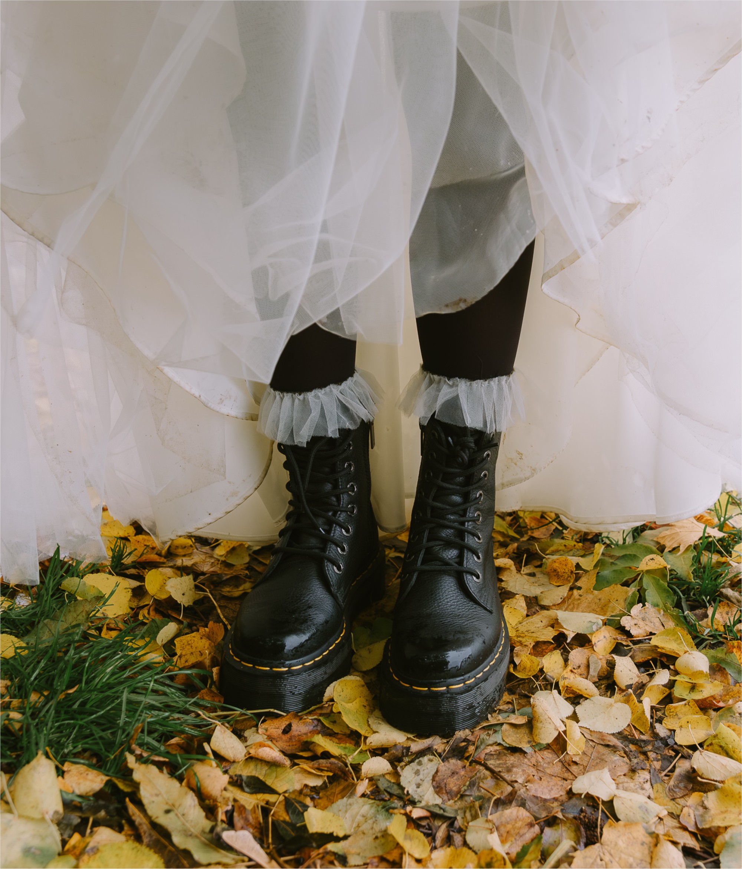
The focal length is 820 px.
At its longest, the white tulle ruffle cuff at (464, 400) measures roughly 112 mm.
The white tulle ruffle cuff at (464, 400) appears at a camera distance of 743 mm.
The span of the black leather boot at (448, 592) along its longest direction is 273 mm.
